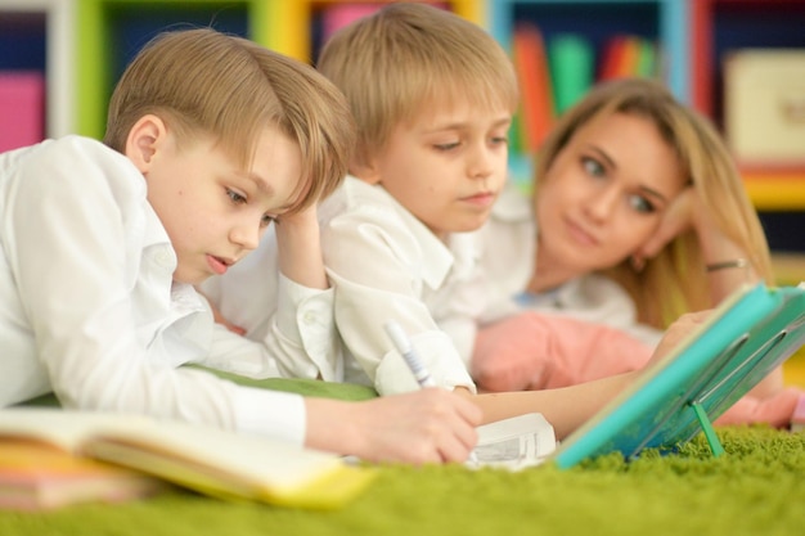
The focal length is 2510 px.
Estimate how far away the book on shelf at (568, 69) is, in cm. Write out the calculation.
Edge pixels: (558, 33), (566, 110)
Physical size ≈ 8.3 cm
Apparent size = √((566 - 558)² + (110 - 33)²) = 77 px
Depth = focal length · physical size / apparent size = 2510 · 8.3 / 77 = 270.6 cm
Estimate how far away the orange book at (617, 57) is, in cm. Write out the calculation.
Edge pixels: (619, 35), (619, 78)
Physical size ≈ 4.6 cm
Apparent size = 78 - 35 = 43 px
Depth = focal length · physical size / apparent size = 2510 · 4.6 / 43 = 268.5 cm
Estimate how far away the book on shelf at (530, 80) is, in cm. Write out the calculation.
Edge pixels: (521, 23), (537, 149)
Physical size ≈ 13.6 cm
Apparent size = √((537 - 521)² + (149 - 23)²) = 127 px
Depth = focal length · physical size / apparent size = 2510 · 13.6 / 127 = 268.8 cm
